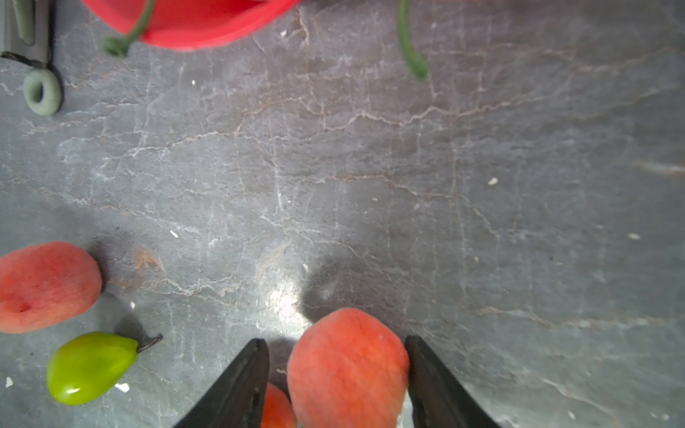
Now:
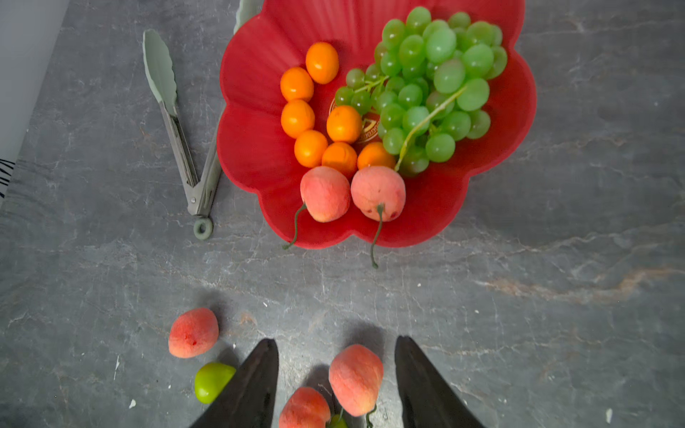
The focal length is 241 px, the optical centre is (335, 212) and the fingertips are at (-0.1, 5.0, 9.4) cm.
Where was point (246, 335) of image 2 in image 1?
[149, 288]
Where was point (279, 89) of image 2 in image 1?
out of view
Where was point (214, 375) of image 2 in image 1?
[87, 360]
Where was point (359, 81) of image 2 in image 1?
out of view
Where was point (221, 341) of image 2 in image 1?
[111, 297]
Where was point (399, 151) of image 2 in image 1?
out of view
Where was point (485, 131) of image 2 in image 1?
out of view
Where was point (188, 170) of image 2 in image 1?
out of view
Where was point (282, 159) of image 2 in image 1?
out of view
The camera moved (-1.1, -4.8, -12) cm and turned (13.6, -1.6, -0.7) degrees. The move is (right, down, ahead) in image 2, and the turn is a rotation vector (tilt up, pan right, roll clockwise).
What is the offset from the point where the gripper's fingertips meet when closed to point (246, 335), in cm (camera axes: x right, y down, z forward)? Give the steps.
Same point in image 1: (149, 288)
Lens distortion: small
Without the rotation = (149, 288) rotated by (-13.6, 1.6, 0.7) degrees = (139, 352)
Disparity in x = 139 − 246 = -107 px
Pixels from centre = 139 − 335 = -196 px
Depth = (focal length × move right − pixels from centre × move ahead) ÷ disparity = (241 × (-1.1) − (-196) × (-12)) ÷ (-107) = (-265.1 − 2352) ÷ (-107) = -2617.1 ÷ (-107) = 24.5 cm
Right of the camera ≈ -9.0 cm
Down from the camera ≈ 11.7 cm
From the fingertips = (right, down, depth) − fingertips = (-9.0, 11.7, 24.5) − (-0.1, 5.0, 9.4) = (-8.9, 6.7, 15.1) cm
If I closed now, would that point be between the fingertips? no
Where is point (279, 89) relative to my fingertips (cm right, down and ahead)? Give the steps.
Same point in image 1: out of view, so can't triangulate
Estimated depth ≈ 25.0 cm
Right of the camera ≈ -5.7 cm
Down from the camera ≈ -12.0 cm
From the fingertips = (right, down, depth) − fingertips = (-5.7, -12.0, 25.0) − (-0.1, 5.0, 9.4) = (-5.6, -17.0, 15.6) cm
If I closed now, would that point be between the fingertips? no
